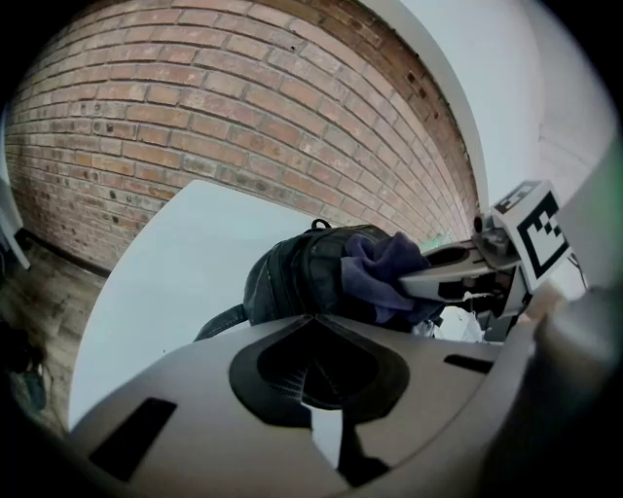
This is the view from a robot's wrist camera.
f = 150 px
From point (297, 286) to the strap seen at (219, 326) it is 95 millimeters.
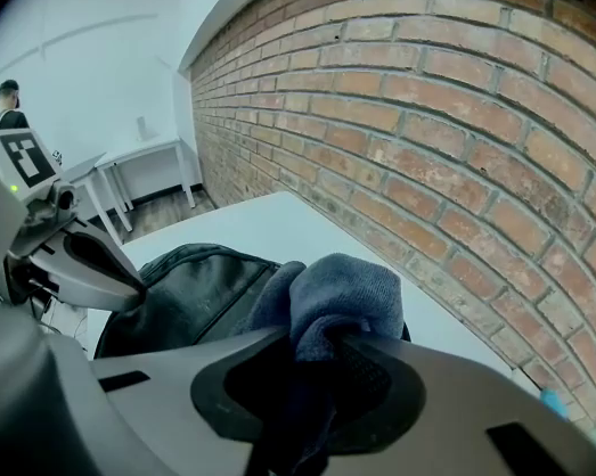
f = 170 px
From point (449, 213) to the backpack seen at (188, 289) it is 388 millimeters.
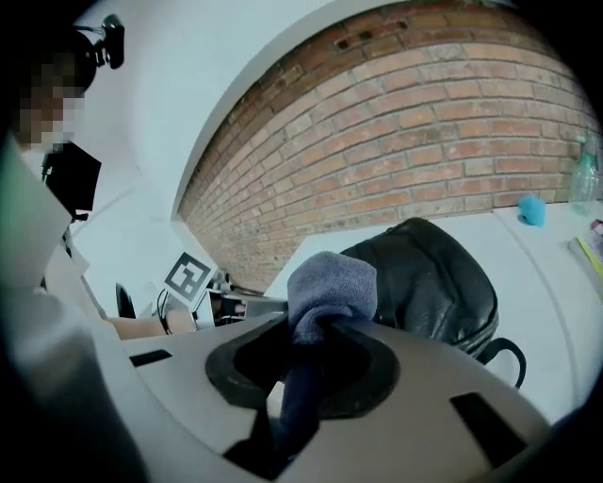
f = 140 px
From point (338, 311) to the dark blue cloth seen at (333, 282) it is 20 millimeters.
